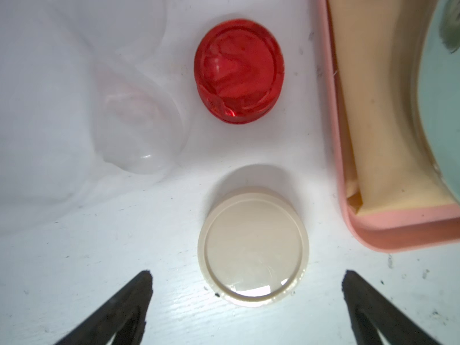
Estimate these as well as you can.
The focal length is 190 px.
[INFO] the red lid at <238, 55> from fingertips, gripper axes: left: 0.7 centimeters, then up: 9.4 centimeters, then forward: 8.7 centimeters
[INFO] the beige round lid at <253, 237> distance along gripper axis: 4.5 centimeters
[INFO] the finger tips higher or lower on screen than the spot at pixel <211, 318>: higher
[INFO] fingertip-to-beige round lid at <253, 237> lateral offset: right: 0.5 centimeters
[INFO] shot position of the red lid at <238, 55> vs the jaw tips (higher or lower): higher
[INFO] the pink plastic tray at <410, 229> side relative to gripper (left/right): right
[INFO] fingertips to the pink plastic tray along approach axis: 5.5 centimeters
